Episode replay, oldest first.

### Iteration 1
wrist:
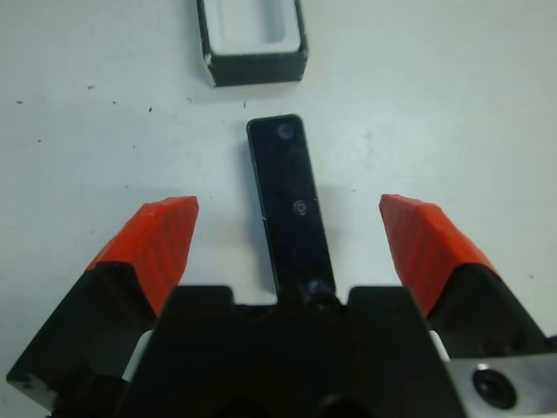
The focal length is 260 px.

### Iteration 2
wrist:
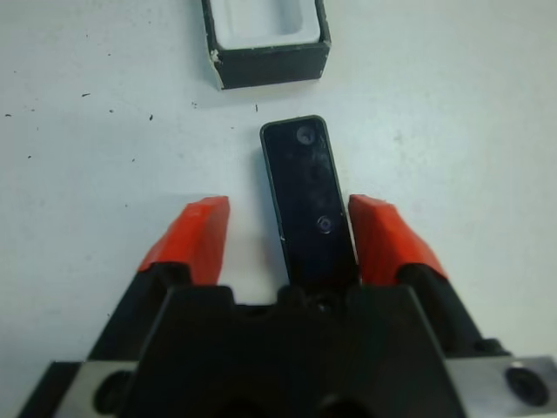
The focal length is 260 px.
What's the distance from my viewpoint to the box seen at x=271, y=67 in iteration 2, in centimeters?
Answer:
About 10.7 centimeters.
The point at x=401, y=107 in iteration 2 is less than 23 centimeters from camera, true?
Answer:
Yes
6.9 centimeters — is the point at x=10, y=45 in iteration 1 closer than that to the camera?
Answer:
No
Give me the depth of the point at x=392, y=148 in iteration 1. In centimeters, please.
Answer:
Depth: 14.3 centimeters.
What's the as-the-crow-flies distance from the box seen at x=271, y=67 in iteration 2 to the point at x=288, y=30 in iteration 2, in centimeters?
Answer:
Just about 2.4 centimeters.
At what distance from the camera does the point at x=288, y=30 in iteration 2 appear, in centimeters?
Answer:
Depth: 11.5 centimeters.
